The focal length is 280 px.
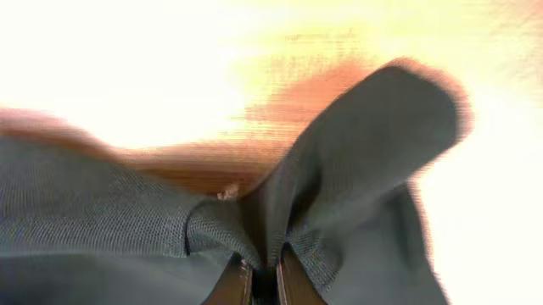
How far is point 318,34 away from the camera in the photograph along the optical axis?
22.3 cm

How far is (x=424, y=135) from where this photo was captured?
0.688ft

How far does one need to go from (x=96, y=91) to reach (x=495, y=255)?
0.364 metres

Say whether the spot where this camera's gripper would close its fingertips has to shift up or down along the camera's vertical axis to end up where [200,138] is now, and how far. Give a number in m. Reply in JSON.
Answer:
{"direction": "up", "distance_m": 0.046}

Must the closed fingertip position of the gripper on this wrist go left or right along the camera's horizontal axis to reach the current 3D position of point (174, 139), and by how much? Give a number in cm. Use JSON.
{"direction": "left", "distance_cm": 8.3}

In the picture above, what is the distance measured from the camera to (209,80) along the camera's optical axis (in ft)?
0.777

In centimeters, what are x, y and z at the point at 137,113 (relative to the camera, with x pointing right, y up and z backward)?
(-11.9, 3.4, -24.7)

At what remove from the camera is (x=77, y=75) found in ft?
0.834

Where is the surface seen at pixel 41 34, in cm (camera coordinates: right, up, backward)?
(-21.5, 11.1, -25.8)

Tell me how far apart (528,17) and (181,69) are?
0.272 meters

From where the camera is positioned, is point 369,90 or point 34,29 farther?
point 34,29

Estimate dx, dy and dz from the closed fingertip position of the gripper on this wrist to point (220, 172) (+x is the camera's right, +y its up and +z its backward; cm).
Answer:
(-4.2, 1.7, -14.4)

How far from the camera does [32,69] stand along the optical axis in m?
0.260

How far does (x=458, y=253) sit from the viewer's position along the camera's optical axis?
214 millimetres

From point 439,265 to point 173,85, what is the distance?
0.266m

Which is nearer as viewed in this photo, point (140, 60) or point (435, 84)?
point (435, 84)

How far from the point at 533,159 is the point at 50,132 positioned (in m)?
0.410

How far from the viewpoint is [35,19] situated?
0.846ft

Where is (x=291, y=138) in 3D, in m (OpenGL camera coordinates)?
(0.019, 0.011, -0.228)

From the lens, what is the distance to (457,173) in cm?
21.2

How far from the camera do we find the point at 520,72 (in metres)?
0.203

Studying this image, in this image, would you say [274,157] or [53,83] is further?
[53,83]

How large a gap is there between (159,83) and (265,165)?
0.393 feet

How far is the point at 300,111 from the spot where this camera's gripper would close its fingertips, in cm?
15.1

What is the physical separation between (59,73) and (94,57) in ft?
0.129
